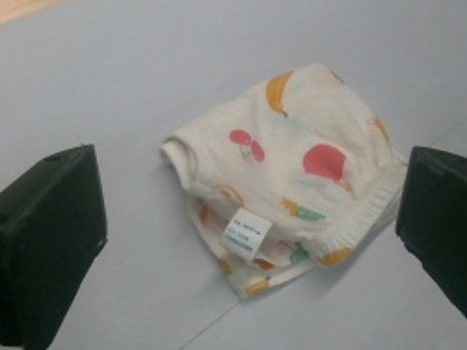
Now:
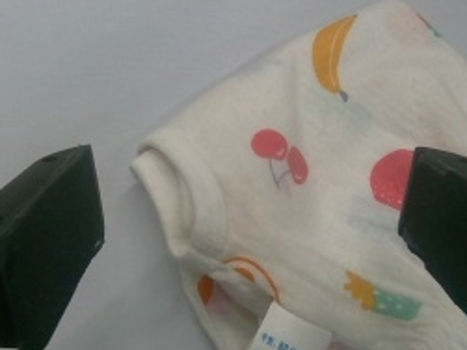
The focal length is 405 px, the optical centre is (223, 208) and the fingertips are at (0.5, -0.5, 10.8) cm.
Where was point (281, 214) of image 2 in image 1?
[247, 172]
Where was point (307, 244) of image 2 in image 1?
[263, 186]
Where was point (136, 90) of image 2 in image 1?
[163, 112]
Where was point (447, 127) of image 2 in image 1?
[347, 131]
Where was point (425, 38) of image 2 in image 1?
[334, 83]
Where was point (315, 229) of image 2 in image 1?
[267, 181]
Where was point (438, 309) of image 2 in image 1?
[335, 219]
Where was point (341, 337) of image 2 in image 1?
[278, 226]
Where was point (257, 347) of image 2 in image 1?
[231, 225]
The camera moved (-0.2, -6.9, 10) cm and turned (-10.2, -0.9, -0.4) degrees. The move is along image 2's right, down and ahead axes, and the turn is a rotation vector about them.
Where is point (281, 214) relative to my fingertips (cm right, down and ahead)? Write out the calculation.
Same point in image 1: (247, 172)
Lens distortion: small
Corrected for the turn = (247, 172) rotated by (10.2, 0.9, 0.4) degrees = (255, 97)
Parallax in y = 97 - 214 = -117 px
Pixels from centre = 97 - 208 = -111 px
Depth = (focal length × move down - pixels from centre × move ahead) / parallax = (405 × (-6.9) - (-111) × 10) / (-117) = (-2794.5 - (-1110)) / (-117) = -1684.5 / (-117) = 14.4 cm
Right of the camera = (x - centre x) × depth / focal length = (281 - 223) × 14.4 / 405 = 2.1 cm
Down from the camera = (y - centre y) × depth / focal length = (214 - 208) × 14.4 / 405 = 0.2 cm
Offset = (right, down, depth) - fingertips = (2.1, 0.2, 14.4) - (0.5, -0.5, 10.8) = (1.6, 0.7, 3.6) cm
If I closed now, would that point be between the fingertips? no
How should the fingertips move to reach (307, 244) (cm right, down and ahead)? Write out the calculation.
Same point in image 1: (263, 186)
Lens distortion: small
Corrected for the turn = (263, 186) rotated by (10.2, 0.9, 0.4) degrees = (271, 112)
Parallax in y = 112 - 244 = -132 px
Pixels from centre = 112 - 208 = -96 px
Depth = (focal length × move down - pixels from centre × move ahead) / parallax = (405 × (-6.9) - (-96) × 10) / (-132) = (-2794.5 - (-960)) / (-132) = -1834.5 / (-132) = 13.9 cm
Right of the camera = (x - centre x) × depth / focal length = (307 - 223) × 13.9 / 405 = 2.9 cm
Down from the camera = (y - centre y) × depth / focal length = (244 - 208) × 13.9 / 405 = 1.2 cm
Offset = (right, down, depth) - fingertips = (2.9, 1.2, 13.9) - (0.5, -0.5, 10.8) = (2.4, 1.7, 3.1) cm
If I closed now, would that point be between the fingertips? no
